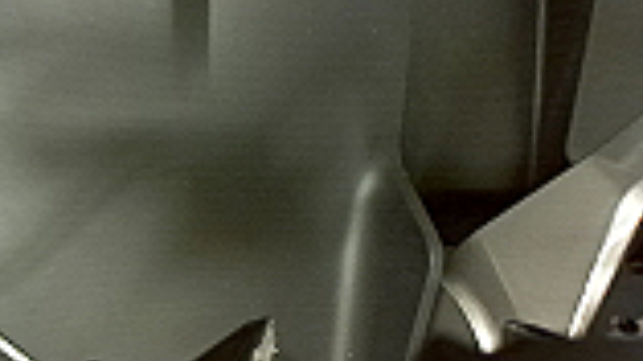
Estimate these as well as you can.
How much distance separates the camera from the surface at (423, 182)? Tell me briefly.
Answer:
30.3 cm from the camera.
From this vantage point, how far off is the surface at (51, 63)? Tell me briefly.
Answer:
About 14.5 cm.
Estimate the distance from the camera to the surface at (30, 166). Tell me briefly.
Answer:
The camera is 14.8 cm from the surface at (30, 166).
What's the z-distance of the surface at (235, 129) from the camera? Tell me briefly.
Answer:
The depth is 18.5 cm.
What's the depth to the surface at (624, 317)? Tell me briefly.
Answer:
Close to 16.3 cm.
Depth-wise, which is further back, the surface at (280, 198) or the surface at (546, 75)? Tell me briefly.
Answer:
The surface at (546, 75), I'd say.
